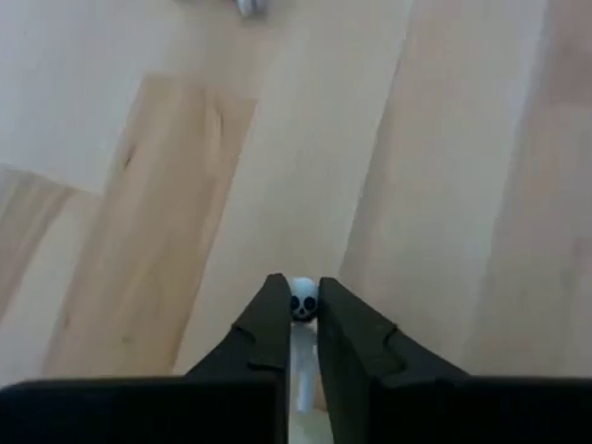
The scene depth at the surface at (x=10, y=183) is 13.5 centimetres.
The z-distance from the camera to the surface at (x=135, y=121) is 14.0 centimetres.
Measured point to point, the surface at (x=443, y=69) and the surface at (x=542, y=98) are 3.5 centimetres apart.
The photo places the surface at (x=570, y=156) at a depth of 14.3 centimetres.
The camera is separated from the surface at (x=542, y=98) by 14.5 centimetres.
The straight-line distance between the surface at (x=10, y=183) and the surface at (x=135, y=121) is 5.0 centimetres.
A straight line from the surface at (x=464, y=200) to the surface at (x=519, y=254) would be 2.5 centimetres long.
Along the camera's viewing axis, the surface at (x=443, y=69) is 14.6 centimetres out.
